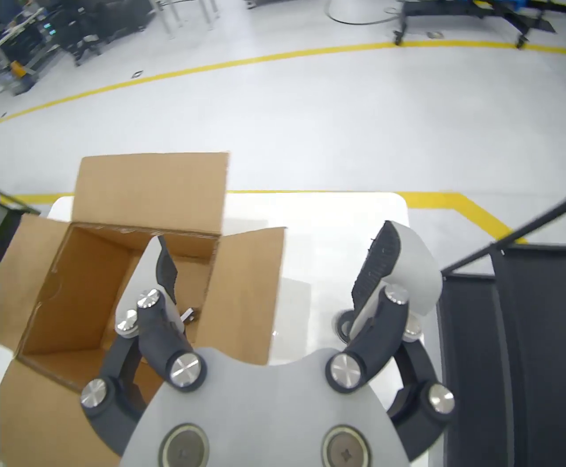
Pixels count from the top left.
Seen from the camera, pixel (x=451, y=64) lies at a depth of 142 cm.
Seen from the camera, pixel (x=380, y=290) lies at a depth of 8 cm.
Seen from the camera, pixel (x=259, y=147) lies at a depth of 137 cm.
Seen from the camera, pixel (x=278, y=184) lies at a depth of 122 cm.
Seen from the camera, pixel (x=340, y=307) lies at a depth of 38 cm.
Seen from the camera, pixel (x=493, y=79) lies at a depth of 129 cm.
